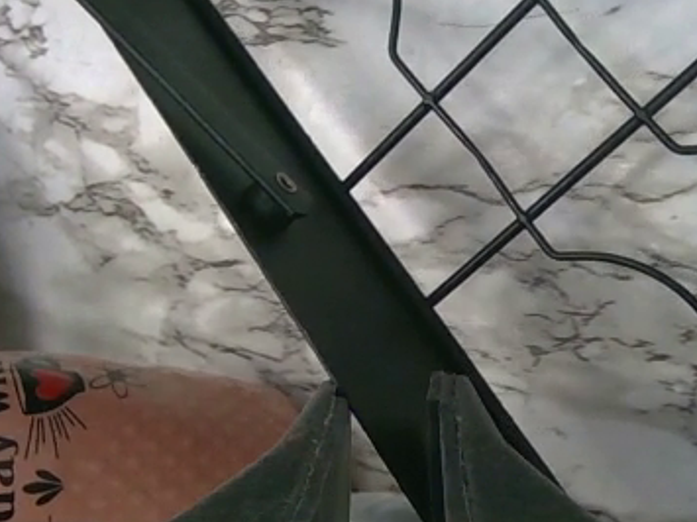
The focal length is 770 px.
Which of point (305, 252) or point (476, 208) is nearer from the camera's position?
point (305, 252)

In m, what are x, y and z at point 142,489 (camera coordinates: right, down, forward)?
(-0.045, 0.050, 0.172)

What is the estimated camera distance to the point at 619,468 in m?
0.188

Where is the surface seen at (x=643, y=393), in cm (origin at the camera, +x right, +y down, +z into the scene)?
(7.4, 3.3, 18.4)

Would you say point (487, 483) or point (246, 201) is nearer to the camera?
point (487, 483)

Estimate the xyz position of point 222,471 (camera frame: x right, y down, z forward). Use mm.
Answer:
(-30, 51, 187)

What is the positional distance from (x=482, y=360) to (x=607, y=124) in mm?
70

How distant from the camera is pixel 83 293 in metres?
0.285

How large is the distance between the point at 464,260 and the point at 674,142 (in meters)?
0.062

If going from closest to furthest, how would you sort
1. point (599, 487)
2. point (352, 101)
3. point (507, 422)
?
point (507, 422) → point (599, 487) → point (352, 101)

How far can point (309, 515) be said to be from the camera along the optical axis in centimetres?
8.3

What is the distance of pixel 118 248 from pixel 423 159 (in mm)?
119

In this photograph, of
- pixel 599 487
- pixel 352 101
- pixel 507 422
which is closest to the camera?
pixel 507 422

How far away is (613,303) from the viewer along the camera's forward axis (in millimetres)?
188

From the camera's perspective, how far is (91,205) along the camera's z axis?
0.925 feet

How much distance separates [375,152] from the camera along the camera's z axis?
0.731ft

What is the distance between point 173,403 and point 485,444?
0.111 meters

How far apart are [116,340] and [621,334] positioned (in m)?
0.174

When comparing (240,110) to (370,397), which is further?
(240,110)

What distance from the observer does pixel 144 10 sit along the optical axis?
160mm

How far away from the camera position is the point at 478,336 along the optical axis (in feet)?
0.679

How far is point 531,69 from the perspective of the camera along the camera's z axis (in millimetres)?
198

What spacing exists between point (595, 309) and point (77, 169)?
0.622 feet
